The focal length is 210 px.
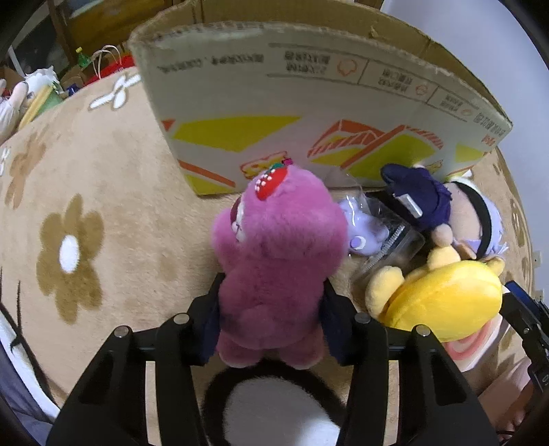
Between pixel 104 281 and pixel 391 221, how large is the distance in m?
0.205

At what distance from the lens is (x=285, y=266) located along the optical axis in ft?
0.294

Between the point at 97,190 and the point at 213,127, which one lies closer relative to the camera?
the point at 213,127

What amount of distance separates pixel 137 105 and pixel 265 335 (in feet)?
0.815

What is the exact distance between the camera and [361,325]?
70 mm

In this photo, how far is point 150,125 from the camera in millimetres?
164

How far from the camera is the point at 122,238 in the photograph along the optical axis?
0.130 meters

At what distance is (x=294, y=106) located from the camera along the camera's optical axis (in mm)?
75

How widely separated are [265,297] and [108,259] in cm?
12.7

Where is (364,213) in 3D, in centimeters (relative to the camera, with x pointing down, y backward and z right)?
(-0.7, -12.2, 5.7)

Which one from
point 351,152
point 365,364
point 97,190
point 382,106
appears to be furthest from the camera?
point 97,190

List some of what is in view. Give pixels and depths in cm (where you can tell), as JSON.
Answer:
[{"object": "open cardboard box", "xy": [308, 102], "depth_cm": 7.4}, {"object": "clear plastic bag", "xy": [387, 242]}, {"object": "pink plush bear", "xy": [278, 247], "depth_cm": 8.8}]

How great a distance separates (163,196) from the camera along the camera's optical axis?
0.142 metres

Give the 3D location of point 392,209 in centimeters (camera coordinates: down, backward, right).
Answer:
(-0.9, -11.2, 7.2)

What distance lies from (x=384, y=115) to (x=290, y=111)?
4.6 centimetres

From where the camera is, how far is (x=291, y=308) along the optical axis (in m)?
0.087

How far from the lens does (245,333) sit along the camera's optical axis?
0.085m
